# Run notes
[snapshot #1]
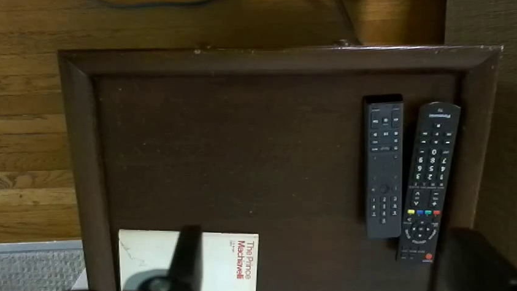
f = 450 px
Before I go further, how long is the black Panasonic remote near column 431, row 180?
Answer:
204 mm
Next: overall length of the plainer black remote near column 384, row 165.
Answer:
181 mm
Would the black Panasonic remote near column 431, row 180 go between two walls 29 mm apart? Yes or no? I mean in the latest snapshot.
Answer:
No
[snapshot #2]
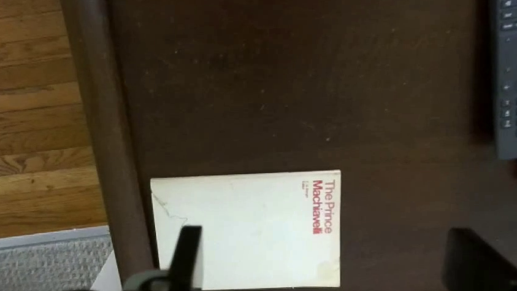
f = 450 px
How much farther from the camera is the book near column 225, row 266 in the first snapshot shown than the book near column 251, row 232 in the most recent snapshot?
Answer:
155 mm
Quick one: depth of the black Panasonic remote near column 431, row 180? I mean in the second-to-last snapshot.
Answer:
556 mm
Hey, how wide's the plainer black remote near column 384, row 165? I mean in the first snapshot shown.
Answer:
46 mm
